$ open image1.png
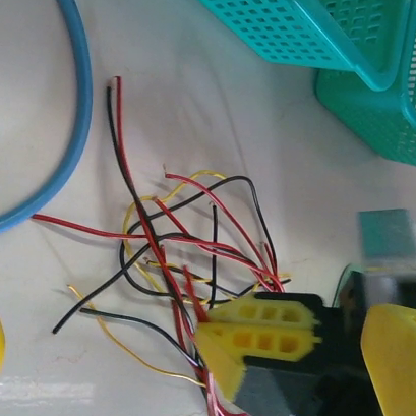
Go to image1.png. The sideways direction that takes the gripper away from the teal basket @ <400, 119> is left.
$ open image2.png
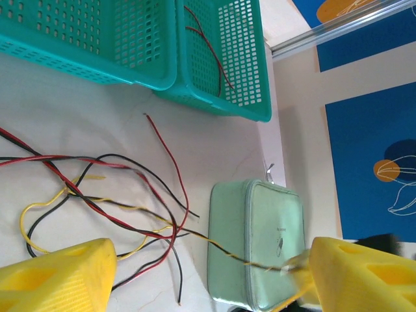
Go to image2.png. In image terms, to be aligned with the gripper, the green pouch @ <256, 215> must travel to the left.
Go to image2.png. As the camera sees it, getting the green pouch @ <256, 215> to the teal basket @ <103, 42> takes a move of 9.1 inches left, 10.4 inches up and 3.4 inches back.
